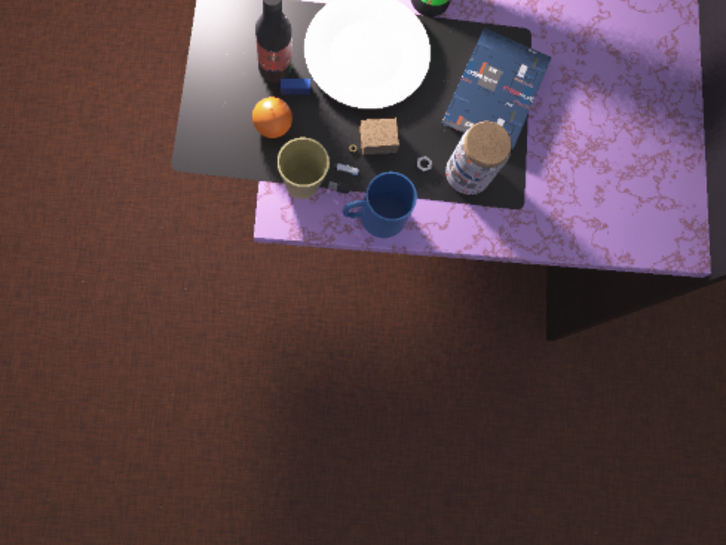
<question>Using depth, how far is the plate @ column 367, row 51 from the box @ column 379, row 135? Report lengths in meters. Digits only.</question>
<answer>0.18</answer>
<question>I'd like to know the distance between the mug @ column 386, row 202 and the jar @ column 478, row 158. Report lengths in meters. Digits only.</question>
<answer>0.20</answer>
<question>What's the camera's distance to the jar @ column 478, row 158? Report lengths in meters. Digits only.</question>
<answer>1.23</answer>
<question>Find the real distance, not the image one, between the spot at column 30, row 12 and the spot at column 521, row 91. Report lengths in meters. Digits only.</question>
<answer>1.68</answer>
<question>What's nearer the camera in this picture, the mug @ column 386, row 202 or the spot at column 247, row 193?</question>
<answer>mug @ column 386, row 202</answer>
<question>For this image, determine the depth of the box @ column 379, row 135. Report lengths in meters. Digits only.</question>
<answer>1.33</answer>
